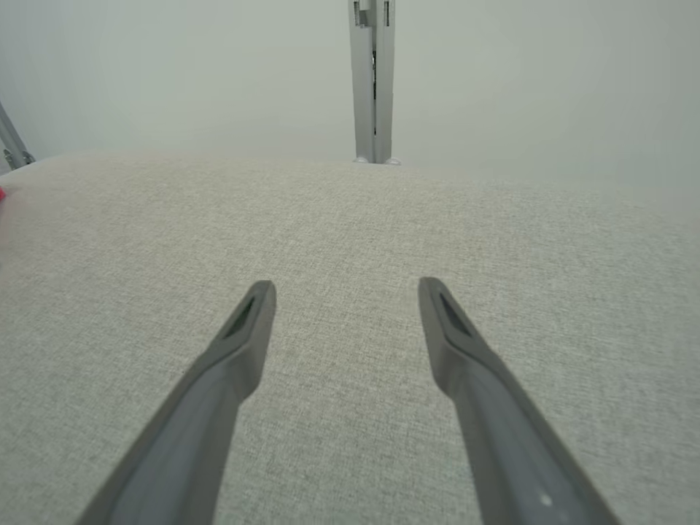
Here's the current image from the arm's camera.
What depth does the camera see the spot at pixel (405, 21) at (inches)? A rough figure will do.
23
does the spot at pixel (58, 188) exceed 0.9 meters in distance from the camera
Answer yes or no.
No
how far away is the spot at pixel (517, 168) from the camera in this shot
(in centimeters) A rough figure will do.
68
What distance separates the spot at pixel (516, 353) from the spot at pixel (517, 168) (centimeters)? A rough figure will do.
58
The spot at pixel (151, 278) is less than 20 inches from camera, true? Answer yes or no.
Yes
